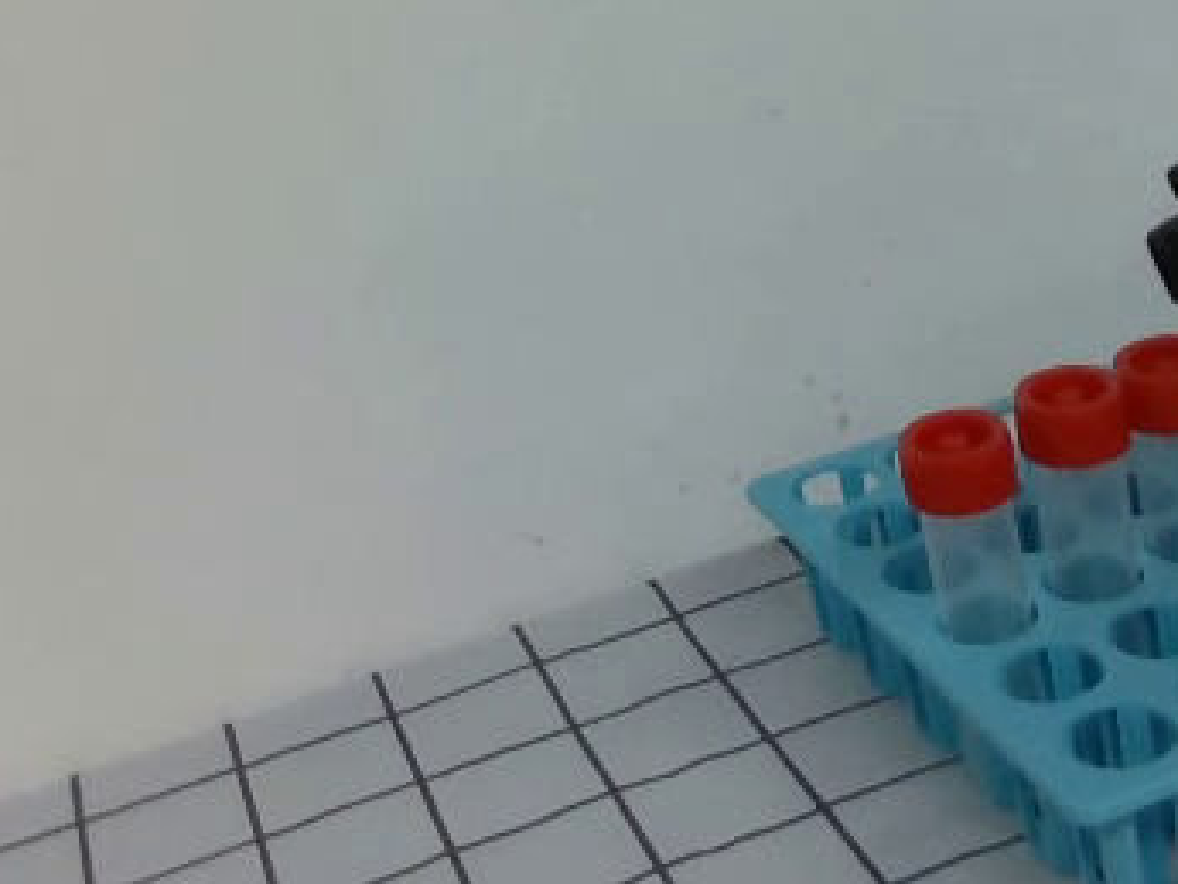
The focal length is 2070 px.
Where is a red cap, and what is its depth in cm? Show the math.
Pixel: (957, 455)
Edge pixels: (899, 462), (1015, 462)
Size in the image = 1015 − 899 = 116 px
Actual size ≈ 2.8 cm
Depth = focal length × actual size / size in the image = 2070 × 2.8 / 116 = 50.0 cm
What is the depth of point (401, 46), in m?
0.600
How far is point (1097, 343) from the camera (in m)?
0.714
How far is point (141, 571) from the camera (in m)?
0.610
